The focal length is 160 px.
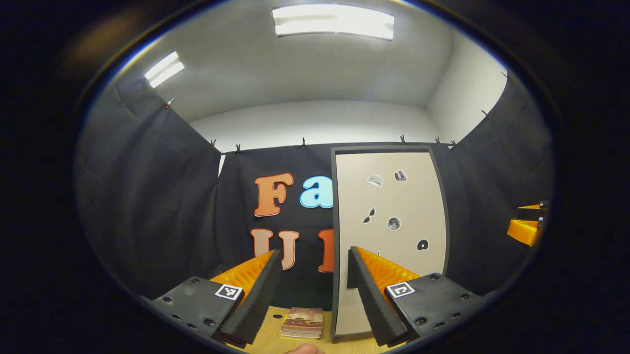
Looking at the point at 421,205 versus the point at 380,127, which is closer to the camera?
the point at 421,205

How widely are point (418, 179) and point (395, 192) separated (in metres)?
0.099

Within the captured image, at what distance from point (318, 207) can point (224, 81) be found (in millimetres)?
2176

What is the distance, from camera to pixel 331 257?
0.727 metres

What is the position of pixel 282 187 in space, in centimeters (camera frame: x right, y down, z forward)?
(-19.6, 6.3, 97.7)

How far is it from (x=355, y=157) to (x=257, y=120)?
188.4cm

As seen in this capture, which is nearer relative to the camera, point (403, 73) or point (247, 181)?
point (247, 181)

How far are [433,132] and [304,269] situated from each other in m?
2.324

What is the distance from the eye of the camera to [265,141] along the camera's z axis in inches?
70.95

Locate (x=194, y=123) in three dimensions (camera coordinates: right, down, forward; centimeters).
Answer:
(-210.9, -110.5, 201.3)

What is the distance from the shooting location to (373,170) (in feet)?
1.581

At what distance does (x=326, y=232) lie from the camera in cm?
78.9

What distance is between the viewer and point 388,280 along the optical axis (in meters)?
0.076

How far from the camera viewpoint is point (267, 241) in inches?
32.49

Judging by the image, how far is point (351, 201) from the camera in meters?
0.452

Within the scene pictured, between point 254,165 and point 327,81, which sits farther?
point 327,81

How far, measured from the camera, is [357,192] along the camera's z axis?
18.10 inches

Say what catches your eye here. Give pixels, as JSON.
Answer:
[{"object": "wooden table", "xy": [269, 339]}]
